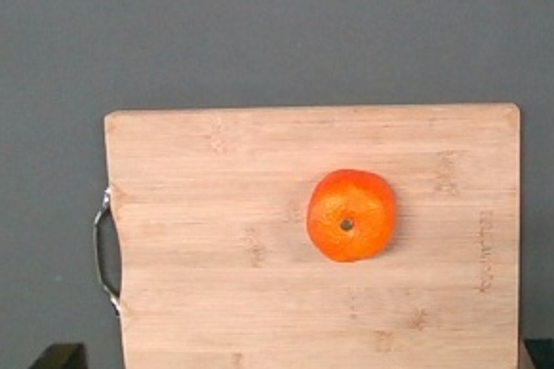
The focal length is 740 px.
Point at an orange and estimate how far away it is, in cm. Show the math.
Location: (351, 212)
Edge pixels: (351, 170), (351, 261)
Span in the image = 261 − 170 = 91 px
Real span ≈ 6.7 cm
Distance from the camera = focal length × real span / span in the image = 740 × 6.7 / 91 = 54.5 cm
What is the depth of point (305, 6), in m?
0.585
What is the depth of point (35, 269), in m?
0.626
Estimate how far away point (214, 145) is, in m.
0.590
